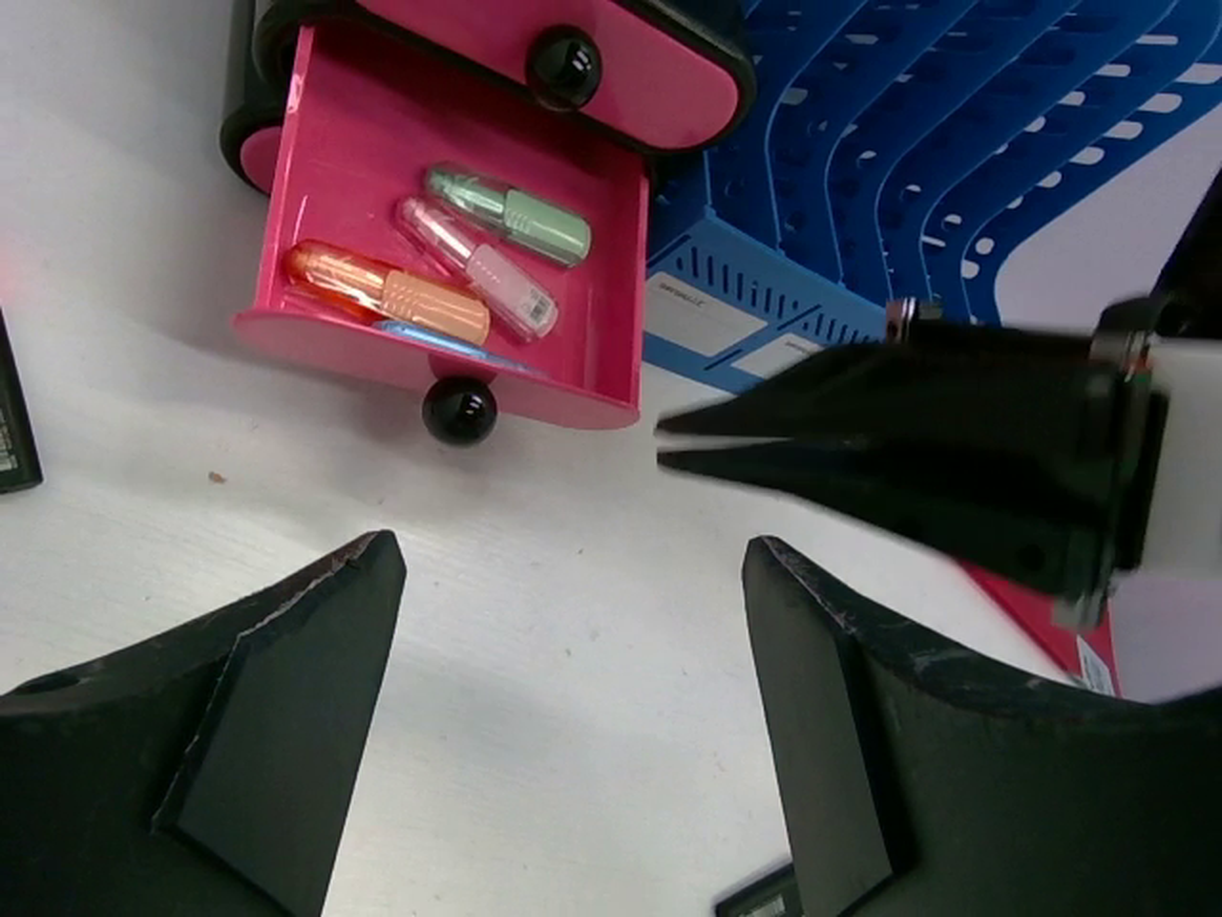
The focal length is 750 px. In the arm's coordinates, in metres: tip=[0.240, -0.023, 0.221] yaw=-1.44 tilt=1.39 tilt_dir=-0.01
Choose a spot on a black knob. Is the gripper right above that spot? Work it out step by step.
Black knob: pixel (562, 62)
Where the gripper would land: (263, 687)
Offset right in the image ≈ 0.019 m
Offset up in the image ≈ 0.208 m
Image right, in the arm's axes = (cos(yaw), sin(yaw)) = (cos(-1.44), sin(-1.44)) = (0.130, -0.991)
Image up, in the arm's axes = (-sin(yaw), cos(yaw)) = (0.991, 0.130)
Move = offset right × image right + offset up × image up = 0.019 × (0.130, -0.991) + 0.208 × (0.991, 0.130) = (0.209, 0.008) m
Target = tip + move = (0.240, -0.023) + (0.209, 0.008) = (0.449, -0.015) m
Length of the move = √(0.209² + 0.008²) = 0.209 m
Lined up (within 0.02 m)? 0.209 ≥ 0.02, so no
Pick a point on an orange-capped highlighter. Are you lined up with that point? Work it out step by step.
Orange-capped highlighter: pixel (346, 277)
Where the gripper would land: (263, 687)
Offset right in the image ≈ -0.019 m (as if seen from straight overhead; perspective puts the point's pixel right of the landing spot)
Offset up in the image ≈ 0.145 m
Image right, in the arm's axes = (cos(yaw), sin(yaw)) = (cos(-1.44), sin(-1.44)) = (0.130, -0.991)
Image up, in the arm's axes = (-sin(yaw), cos(yaw)) = (0.991, 0.130)
Move = offset right × image right + offset up × image up = -0.019 × (0.130, -0.991) + 0.145 × (0.991, 0.130) = (0.141, 0.038) m
Target = tip + move = (0.240, -0.023) + (0.141, 0.038) = (0.381, 0.015) m
Length of the move = √(0.141² + 0.038²) = 0.146 m
Lined up (within 0.02 m)? 0.146 ≥ 0.02, so no
